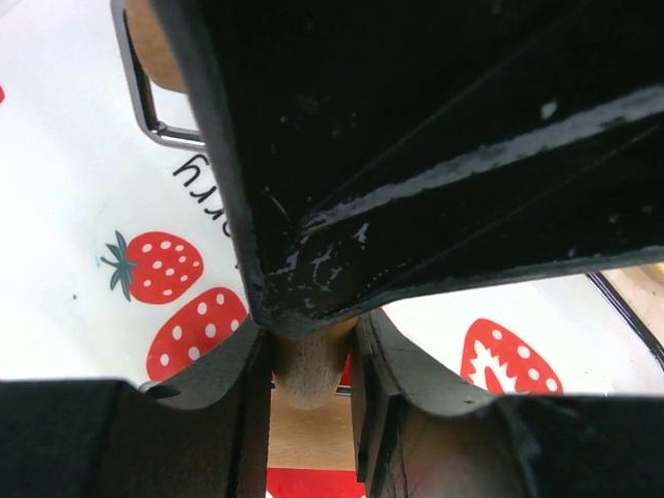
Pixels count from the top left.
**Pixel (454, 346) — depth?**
7.8 inches

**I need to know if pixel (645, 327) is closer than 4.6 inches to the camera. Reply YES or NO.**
NO

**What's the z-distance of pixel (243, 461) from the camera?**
2.5 inches

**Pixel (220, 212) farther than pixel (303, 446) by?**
1.7 inches

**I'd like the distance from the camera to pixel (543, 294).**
7.8 inches

